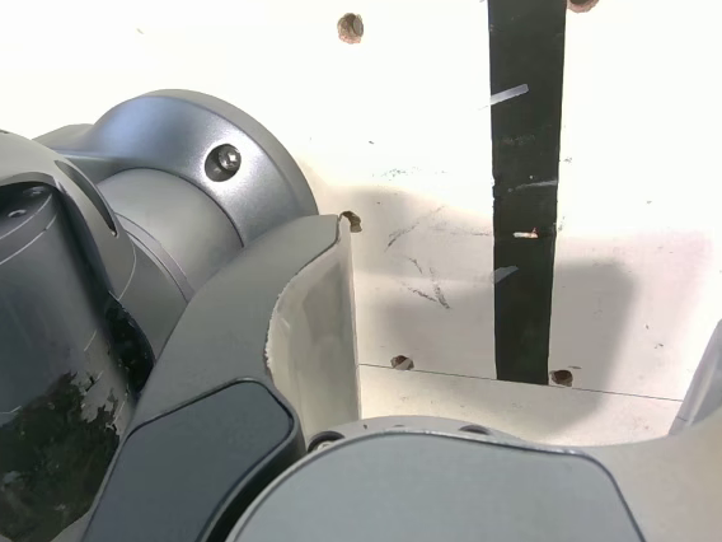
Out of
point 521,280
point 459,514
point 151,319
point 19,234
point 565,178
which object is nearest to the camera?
point 459,514

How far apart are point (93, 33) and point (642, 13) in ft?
0.587

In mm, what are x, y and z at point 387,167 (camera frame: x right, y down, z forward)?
(9, -36, 172)

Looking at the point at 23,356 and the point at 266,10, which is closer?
the point at 23,356

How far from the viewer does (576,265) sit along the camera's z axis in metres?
0.172

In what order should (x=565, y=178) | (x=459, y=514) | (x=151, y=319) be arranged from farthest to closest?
(x=565, y=178) > (x=151, y=319) > (x=459, y=514)

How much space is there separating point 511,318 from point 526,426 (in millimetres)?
59

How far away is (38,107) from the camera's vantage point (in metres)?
0.203

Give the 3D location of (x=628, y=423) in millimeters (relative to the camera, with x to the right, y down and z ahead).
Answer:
(108, 61, 202)

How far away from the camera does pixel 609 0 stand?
5.10 inches

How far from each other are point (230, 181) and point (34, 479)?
10.4 cm

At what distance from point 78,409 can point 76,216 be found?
0.150 ft

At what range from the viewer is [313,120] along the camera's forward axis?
17.1cm

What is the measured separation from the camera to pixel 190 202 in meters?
0.165

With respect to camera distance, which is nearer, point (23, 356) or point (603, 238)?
point (23, 356)

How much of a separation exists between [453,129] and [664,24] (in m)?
0.060

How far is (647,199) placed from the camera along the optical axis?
153 millimetres

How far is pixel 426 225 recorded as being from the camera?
18.0cm

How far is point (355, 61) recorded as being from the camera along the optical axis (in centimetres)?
15.6

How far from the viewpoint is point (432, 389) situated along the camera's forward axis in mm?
224

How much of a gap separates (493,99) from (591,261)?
0.211ft

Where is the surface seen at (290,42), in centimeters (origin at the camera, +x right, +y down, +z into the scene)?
(-2.3, -7.4, 15.9)

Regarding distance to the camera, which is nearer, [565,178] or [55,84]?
[565,178]
